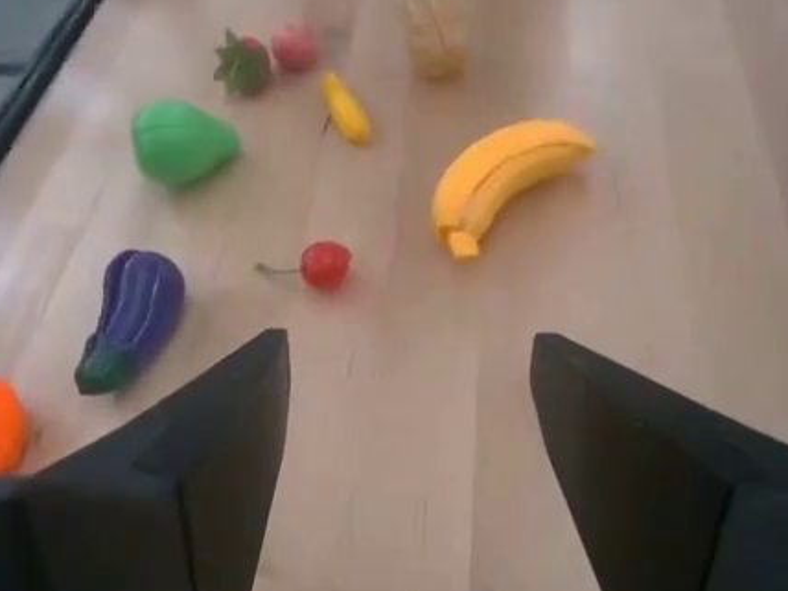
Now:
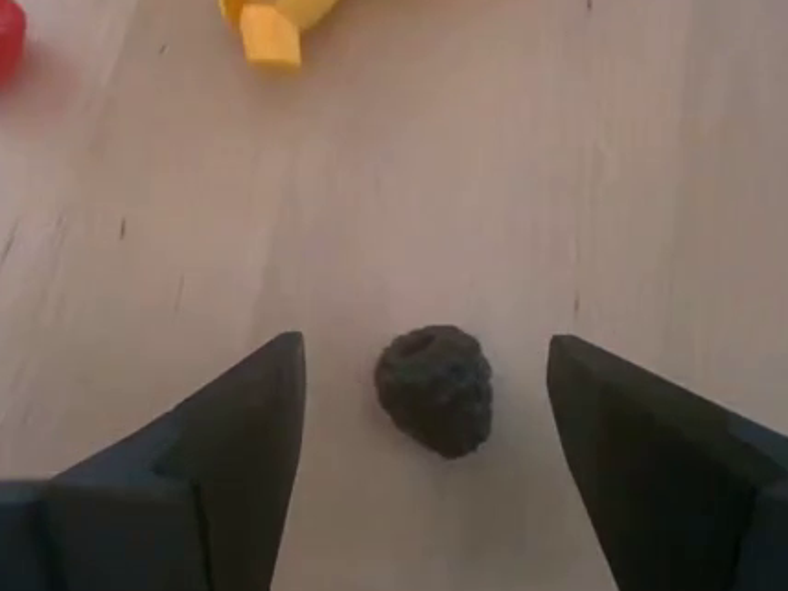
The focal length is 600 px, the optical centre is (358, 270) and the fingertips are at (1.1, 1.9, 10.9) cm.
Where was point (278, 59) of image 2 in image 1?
[470, 254]
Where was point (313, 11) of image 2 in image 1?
[481, 230]
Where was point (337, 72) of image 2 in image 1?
[496, 256]
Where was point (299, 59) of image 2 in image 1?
[478, 253]
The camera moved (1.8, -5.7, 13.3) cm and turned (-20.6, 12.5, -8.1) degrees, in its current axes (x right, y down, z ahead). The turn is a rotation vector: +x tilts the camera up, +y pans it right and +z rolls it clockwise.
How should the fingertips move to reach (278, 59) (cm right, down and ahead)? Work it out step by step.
Match in image 1: (470, 254)
Lens distortion: small
Without the rotation = (470, 254) rotated by (20.6, -12.5, 8.1) degrees = (357, 36)
Disparity in x = 357 - 278 = 79 px
Pixels from centre = 357 - 358 = -1 px
Depth = (focal length * move right - pixels from centre * move ahead) / disparity = (600 * 1.8 - (-1) * 13.3) / 79 = (1080 - (-13.3)) / 79 = 1093.3 / 79 = 13.8 cm
Right of the camera = (x - centre x) * depth / focal length = (278 - 358) * 13.8 / 600 = -1.8 cm
Down from the camera = (y - centre y) * depth / focal length = (59 - 270) * 13.8 / 600 = -4.9 cm
From the fingertips = (right, down, depth) - fingertips = (-1.8, -4.9, 13.8) - (1.1, 1.9, 10.9) = (-2.9, -6.8, 2.9) cm
Between the fingers? no
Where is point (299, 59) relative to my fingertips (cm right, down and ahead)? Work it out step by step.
Match in image 1: (478, 253)
Lens distortion: small
Without the rotation = (478, 253) rotated by (20.6, -12.5, 8.1) degrees = (366, 37)
Disparity in x = 366 - 299 = 67 px
Pixels from centre = 366 - 358 = 8 px
Depth = (focal length * move right - pixels from centre * move ahead) / disparity = (600 * 1.8 - 8 * 13.3) / 67 = (1080 - 106.4) / 67 = 973.6 / 67 = 14.5 cm
Right of the camera = (x - centre x) * depth / focal length = (299 - 358) * 14.5 / 600 = -1.4 cm
Down from the camera = (y - centre y) * depth / focal length = (59 - 270) * 14.5 / 600 = -5.1 cm
From the fingertips = (right, down, depth) - fingertips = (-1.4, -5.1, 14.5) - (1.1, 1.9, 10.9) = (-2.5, -7.0, 3.6) cm
Between the fingers? no
